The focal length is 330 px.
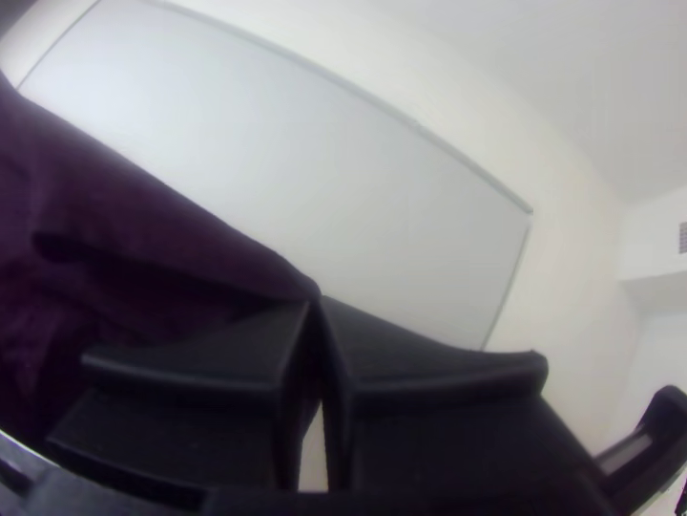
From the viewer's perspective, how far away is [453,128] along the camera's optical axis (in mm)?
862

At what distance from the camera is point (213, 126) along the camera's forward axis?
71.3cm

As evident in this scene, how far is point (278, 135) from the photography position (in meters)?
0.747

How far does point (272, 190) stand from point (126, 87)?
0.530 meters

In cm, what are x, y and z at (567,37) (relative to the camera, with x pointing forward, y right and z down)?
(64.9, 70.7, -62.8)

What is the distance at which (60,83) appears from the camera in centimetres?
61.0

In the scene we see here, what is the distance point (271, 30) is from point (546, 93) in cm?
94.3

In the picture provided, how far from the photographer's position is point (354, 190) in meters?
0.777

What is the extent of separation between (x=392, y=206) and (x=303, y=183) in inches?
8.80

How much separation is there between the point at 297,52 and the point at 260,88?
0.166 m

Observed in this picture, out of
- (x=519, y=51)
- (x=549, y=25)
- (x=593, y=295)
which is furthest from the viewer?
(x=593, y=295)

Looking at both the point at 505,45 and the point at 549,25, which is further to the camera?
the point at 505,45

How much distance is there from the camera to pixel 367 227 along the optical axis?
0.775 m

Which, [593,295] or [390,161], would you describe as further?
[593,295]

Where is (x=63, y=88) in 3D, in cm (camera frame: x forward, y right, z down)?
(61.3, -84.4, -48.6)

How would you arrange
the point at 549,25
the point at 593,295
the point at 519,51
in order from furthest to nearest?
the point at 593,295 > the point at 519,51 > the point at 549,25

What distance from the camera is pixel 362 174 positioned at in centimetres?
78.6

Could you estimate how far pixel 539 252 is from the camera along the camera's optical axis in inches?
34.91

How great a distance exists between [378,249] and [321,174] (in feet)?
0.739

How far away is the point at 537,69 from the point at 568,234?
567mm

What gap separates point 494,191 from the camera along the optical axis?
0.869 meters

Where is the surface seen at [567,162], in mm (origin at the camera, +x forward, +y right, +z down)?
(965, 834, -316)

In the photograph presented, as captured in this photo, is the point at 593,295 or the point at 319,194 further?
the point at 593,295
